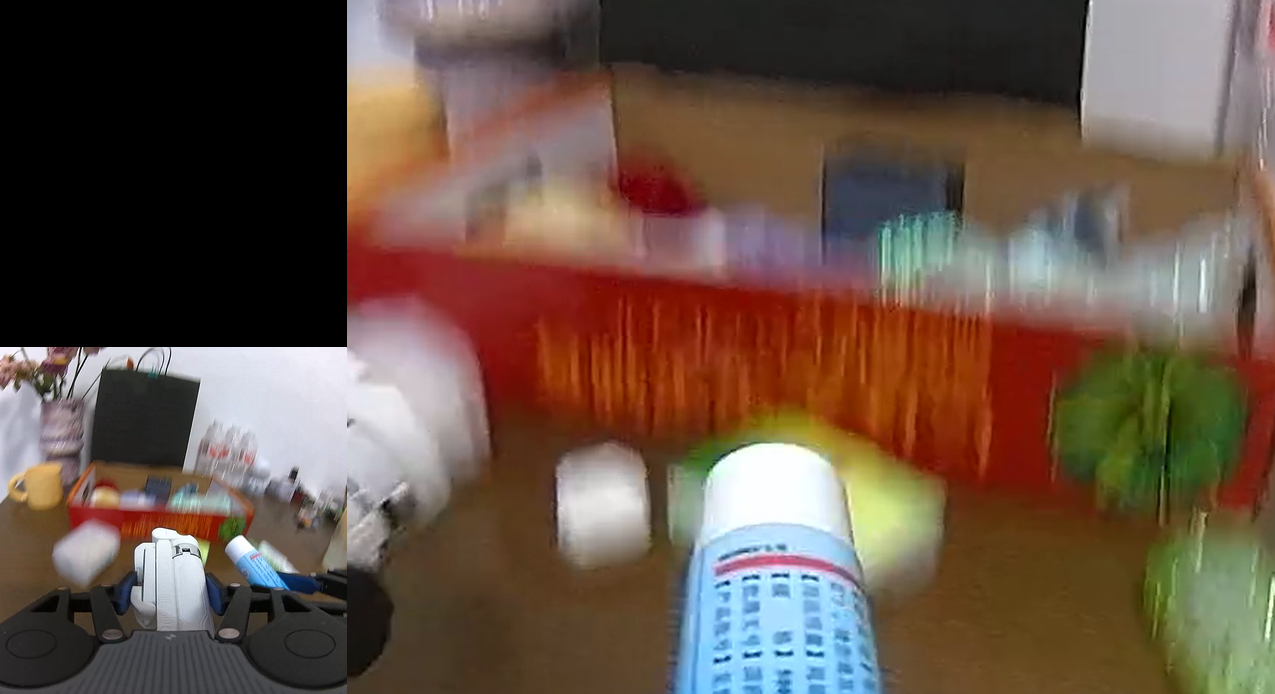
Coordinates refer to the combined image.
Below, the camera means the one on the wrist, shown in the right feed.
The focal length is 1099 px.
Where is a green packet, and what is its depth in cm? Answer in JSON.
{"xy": [886, 508], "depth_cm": 30.2}
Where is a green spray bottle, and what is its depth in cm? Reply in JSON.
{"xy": [1269, 656], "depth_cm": 23.5}
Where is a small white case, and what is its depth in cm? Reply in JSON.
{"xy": [600, 501], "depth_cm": 31.9}
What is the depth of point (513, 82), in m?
0.589
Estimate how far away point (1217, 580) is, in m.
0.261
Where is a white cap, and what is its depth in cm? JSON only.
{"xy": [776, 492], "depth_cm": 17.9}
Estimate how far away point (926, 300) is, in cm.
30.4
